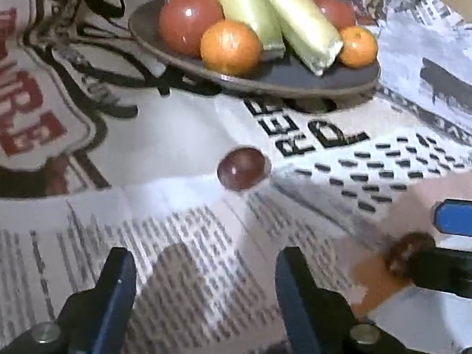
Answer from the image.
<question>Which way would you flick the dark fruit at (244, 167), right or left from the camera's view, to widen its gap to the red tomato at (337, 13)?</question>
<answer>left</answer>
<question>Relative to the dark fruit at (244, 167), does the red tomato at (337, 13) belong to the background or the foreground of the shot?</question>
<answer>the background</answer>
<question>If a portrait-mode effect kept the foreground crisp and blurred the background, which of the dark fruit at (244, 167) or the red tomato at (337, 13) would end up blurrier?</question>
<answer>the red tomato</answer>
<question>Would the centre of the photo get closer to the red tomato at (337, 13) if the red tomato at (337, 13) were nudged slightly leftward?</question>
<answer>yes</answer>
